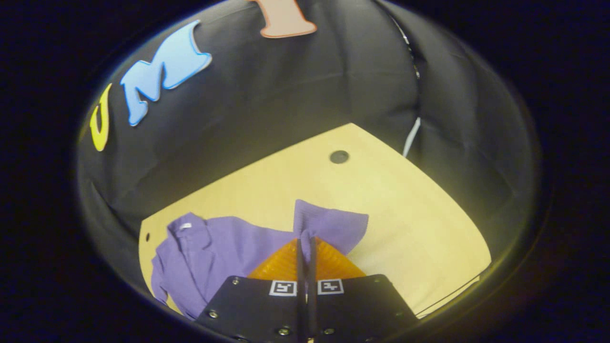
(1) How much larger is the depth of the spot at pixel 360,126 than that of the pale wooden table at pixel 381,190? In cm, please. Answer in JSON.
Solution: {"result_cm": 18.7}
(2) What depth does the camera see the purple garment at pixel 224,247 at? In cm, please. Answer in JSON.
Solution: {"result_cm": 26.9}
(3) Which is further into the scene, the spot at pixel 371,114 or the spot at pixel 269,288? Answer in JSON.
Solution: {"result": "spot at pixel 371,114"}
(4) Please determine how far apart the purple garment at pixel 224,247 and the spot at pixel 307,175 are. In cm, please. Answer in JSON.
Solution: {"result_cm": 25.9}
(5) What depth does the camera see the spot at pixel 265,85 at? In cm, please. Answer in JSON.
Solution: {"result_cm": 29.5}
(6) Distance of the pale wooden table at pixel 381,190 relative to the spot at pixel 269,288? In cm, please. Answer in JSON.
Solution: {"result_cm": 27.8}
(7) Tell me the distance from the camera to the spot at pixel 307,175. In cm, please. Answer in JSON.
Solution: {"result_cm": 35.8}
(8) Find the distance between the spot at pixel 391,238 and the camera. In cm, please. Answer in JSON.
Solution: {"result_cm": 20.7}
